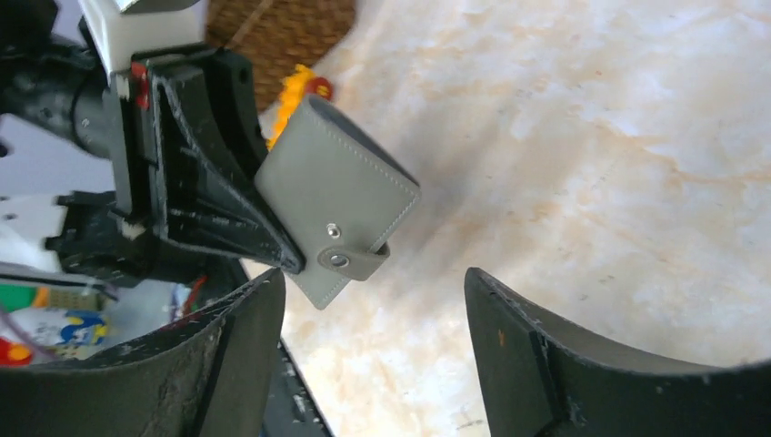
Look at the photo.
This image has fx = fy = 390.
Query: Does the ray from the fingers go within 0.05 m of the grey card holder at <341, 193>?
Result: yes
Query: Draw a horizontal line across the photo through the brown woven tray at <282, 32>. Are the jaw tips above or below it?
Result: below
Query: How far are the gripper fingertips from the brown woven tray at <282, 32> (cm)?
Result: 32.6
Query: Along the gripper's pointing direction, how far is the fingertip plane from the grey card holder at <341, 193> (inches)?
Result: 2.2
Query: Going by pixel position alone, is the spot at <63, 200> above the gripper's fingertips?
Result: yes
